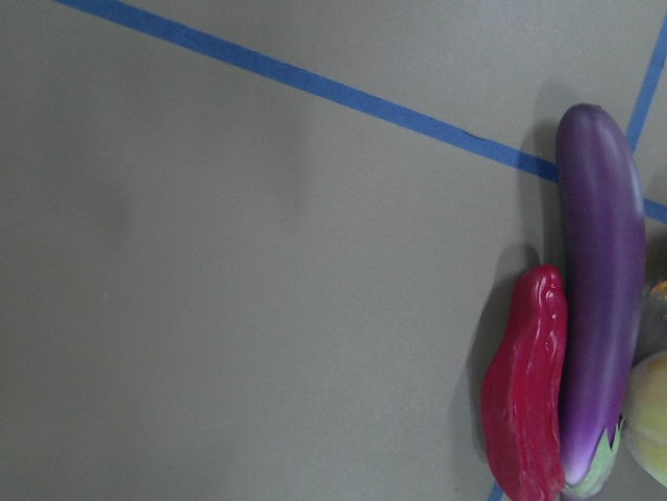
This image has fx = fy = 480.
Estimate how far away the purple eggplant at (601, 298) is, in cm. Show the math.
Real span ≈ 21.3 cm
Endpoints: (600, 107), (603, 481)
Span in pixels = sqrt((603 - 600)^2 + (481 - 107)^2) = 374 px
Distance from the camera = focal length * real span / span in pixels = 480 * 21.3 / 374 = 27.3 cm
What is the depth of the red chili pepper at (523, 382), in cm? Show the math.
Real span ≈ 4.1 cm
Endpoints: (484, 382), (559, 383)
Span in pixels = sqrt((559 - 484)^2 + (383 - 382)^2) = 75 px
Distance from the camera = focal length * real span / span in pixels = 480 * 4.1 / 75 = 26.2 cm
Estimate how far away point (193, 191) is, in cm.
24.7
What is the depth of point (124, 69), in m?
0.23
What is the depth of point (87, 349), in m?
0.25
